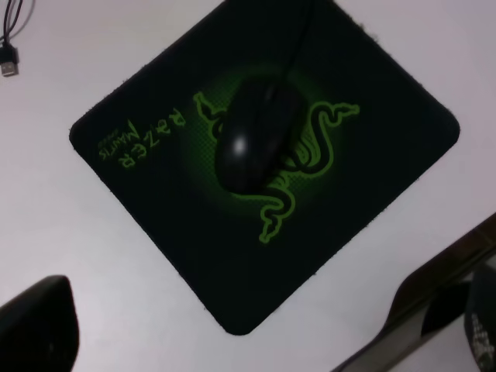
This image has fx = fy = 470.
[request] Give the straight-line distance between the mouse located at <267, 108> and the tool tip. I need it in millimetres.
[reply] 294 mm
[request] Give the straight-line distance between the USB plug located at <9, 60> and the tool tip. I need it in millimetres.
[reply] 427 mm
